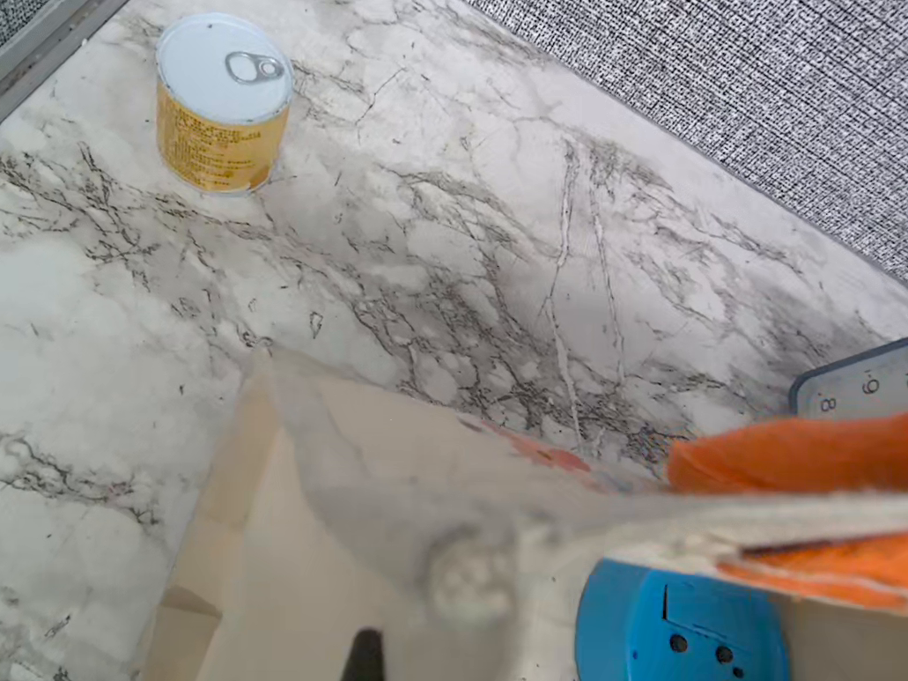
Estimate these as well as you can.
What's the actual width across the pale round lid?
Roughly 7.3 centimetres.
